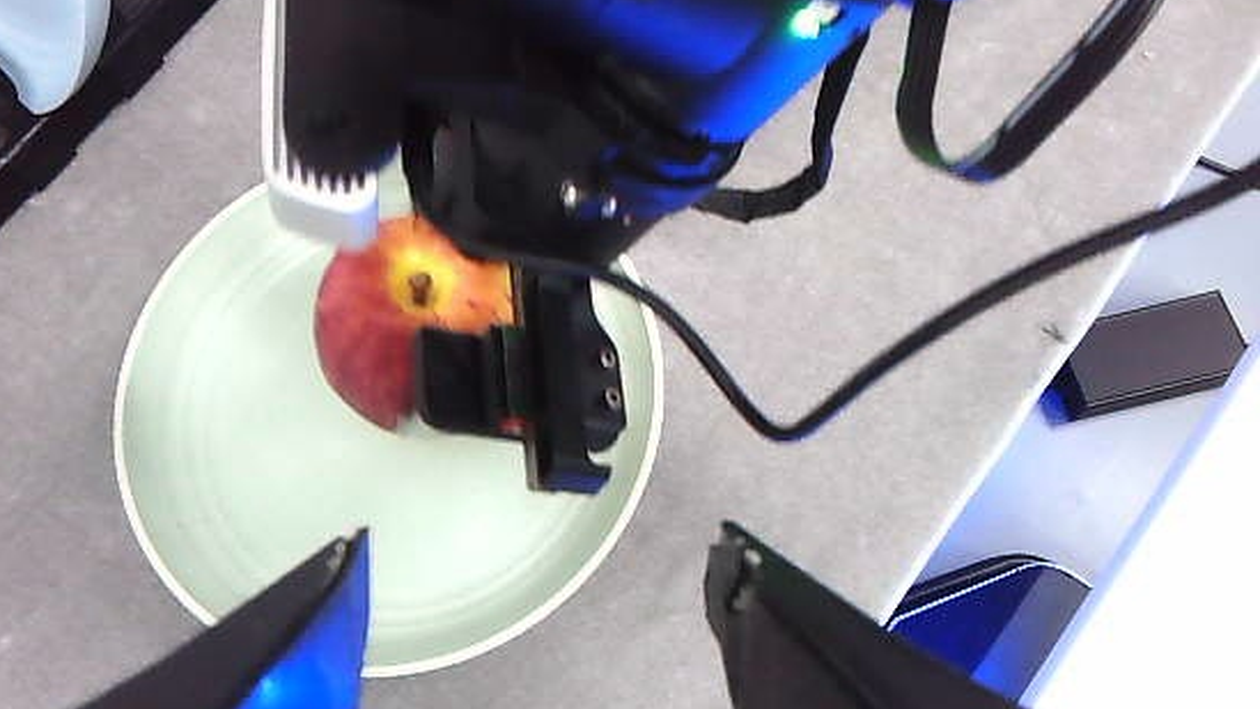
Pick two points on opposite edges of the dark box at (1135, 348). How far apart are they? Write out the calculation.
True size ≈ 9.9 cm
Endpoints: (1126, 310), (1150, 403)
Size in the image = sqrt((1150 - 1126)^2 + (403 - 310)^2) = 96 px
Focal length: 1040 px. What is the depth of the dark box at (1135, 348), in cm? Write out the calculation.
Depth = focal length * true size / size in the image = 1040 * 9.9 / 96 = 107.2 cm
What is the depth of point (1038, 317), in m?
0.379
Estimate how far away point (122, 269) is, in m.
0.434
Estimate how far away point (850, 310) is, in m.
0.388
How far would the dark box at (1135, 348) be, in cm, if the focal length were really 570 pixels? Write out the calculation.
Depth = focal length * true size / size in the image = 570 * 9.9 / 96 = 58.8 cm
